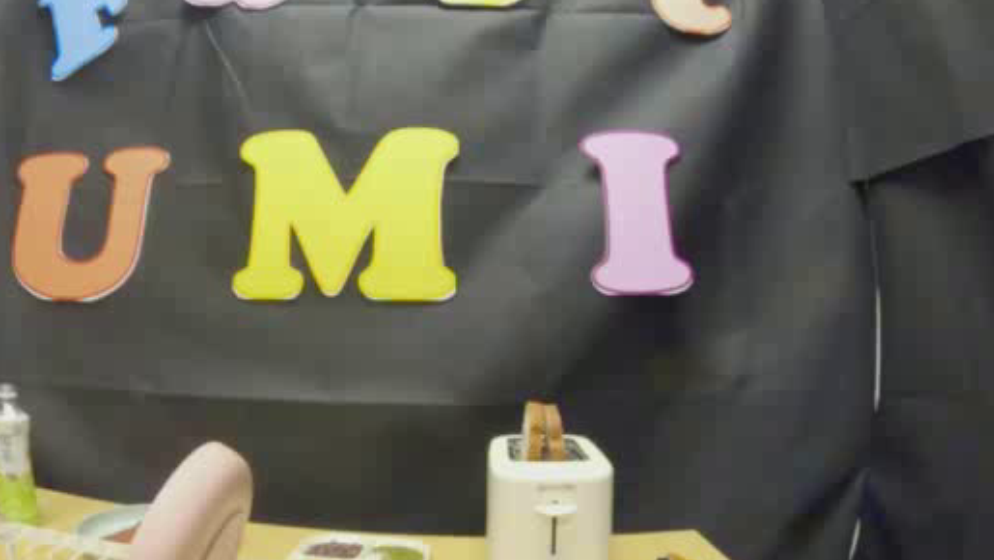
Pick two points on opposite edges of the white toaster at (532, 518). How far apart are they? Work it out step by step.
Actual size ≈ 11.7 cm
Edges: (487, 518), (610, 518)
Size in pixels = 610 - 487 = 123 px
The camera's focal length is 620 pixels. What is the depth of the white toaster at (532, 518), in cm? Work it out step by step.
Depth = focal length * actual size / size in pixels = 620 * 11.7 / 123 = 59.0 cm
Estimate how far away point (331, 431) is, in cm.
87.0
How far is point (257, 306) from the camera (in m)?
0.873
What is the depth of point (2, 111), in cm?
81.5
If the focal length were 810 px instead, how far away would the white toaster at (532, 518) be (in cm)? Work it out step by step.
Depth = focal length * actual size / size in pixels = 810 * 11.7 / 123 = 77.0 cm
